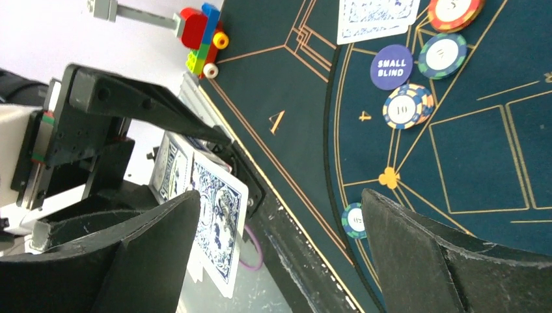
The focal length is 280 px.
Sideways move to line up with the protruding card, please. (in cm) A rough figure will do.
3 centimetres to the left.
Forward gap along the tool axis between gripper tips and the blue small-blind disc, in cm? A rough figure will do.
20 centimetres.
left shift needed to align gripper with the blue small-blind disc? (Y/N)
N.
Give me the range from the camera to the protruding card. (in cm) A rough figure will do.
16 centimetres.
